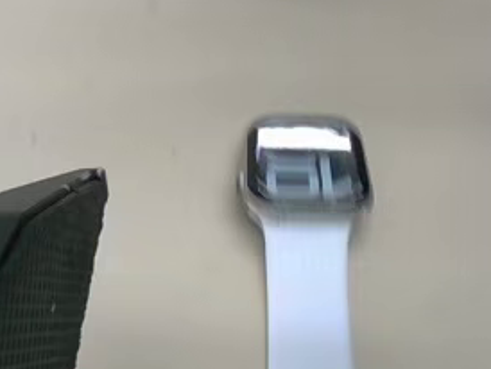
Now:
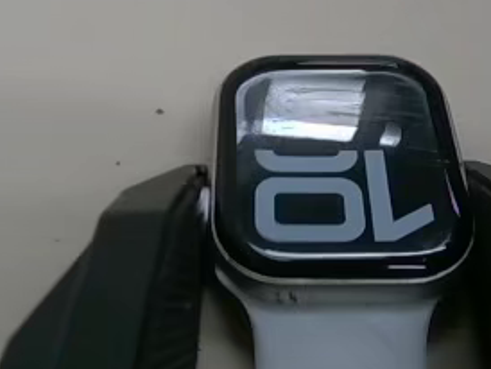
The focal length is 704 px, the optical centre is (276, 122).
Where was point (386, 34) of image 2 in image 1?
[321, 98]
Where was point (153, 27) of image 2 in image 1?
[194, 103]
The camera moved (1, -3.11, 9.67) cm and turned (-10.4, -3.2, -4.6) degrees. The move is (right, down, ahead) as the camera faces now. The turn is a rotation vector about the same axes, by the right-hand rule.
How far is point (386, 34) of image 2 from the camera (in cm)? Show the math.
In image 1: (321, 98)
Lens distortion: small
With the camera's turn undone = (321, 98) rotated by (10.4, 3.2, 4.6) degrees = (369, -27)
Disparity in y = -27 - 34 = -61 px
Pixels from centre = -27 - 122 = -149 px
Depth = (focal length * move down - pixels from centre * move ahead) / disparity = (704 * (-3.11) - (-149) * 9.67) / (-61) = (-2189.44 - (-1440.83)) / (-61) = -748.61 / (-61) = 12.3 cm
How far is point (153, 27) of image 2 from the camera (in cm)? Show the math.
In image 1: (194, 103)
Lens distortion: small
With the camera's turn undone = (194, 103) rotated by (10.4, 3.2, 4.6) degrees = (239, -32)
Disparity in x = 239 - 153 = 86 px
Pixels from centre = 239 - 276 = -37 px
Depth = (focal length * move right - pixels from centre * move ahead) / disparity = (704 * 1 - (-37) * 9.67) / 86 = (704 - (-357.79)) / 86 = 1061.79 / 86 = 12.3 cm
